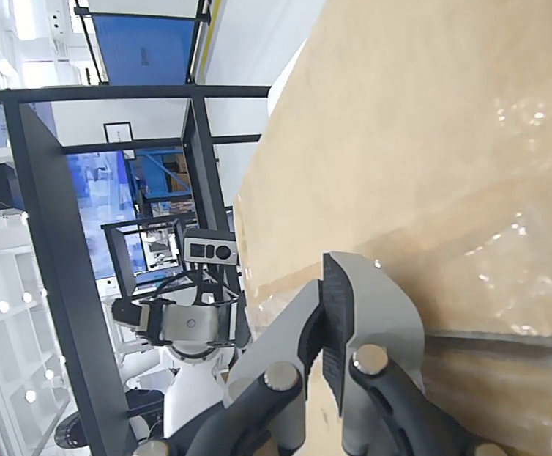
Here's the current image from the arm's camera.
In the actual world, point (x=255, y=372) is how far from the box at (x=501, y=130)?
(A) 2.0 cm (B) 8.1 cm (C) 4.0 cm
B

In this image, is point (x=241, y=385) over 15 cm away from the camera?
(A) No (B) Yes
A

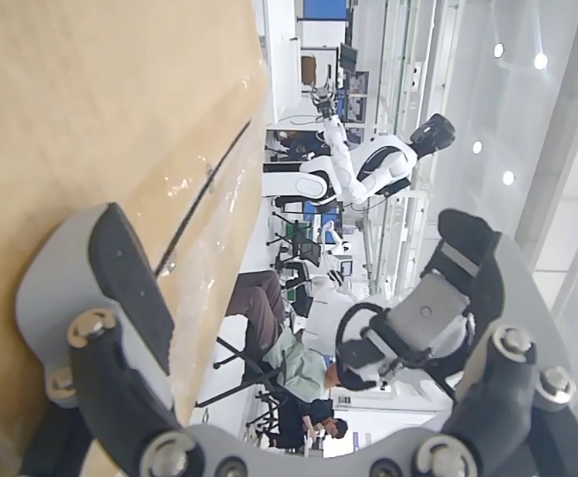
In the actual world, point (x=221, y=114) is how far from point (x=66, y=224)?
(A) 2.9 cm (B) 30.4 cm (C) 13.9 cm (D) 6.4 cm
C

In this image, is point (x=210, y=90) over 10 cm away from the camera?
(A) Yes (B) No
A

